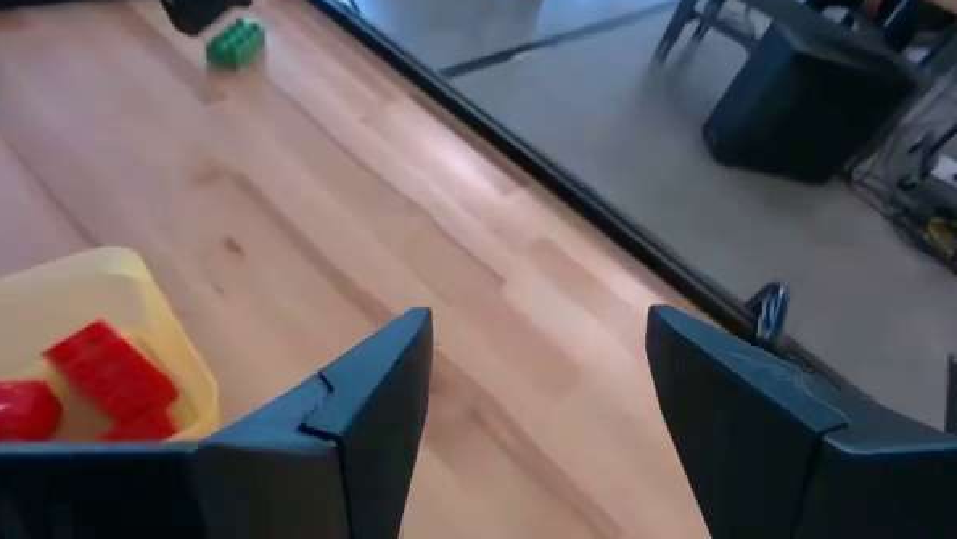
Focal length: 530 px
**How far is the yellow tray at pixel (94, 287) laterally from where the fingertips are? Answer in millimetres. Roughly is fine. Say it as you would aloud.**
two hundred forty-three millimetres left

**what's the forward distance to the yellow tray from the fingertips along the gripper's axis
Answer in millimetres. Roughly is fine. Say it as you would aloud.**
one hundred seventy-three millimetres

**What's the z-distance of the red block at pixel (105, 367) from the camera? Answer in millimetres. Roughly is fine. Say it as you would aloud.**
two hundred ninety millimetres

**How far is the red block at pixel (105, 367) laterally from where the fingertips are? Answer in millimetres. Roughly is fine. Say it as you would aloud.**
two hundred thirty-two millimetres left

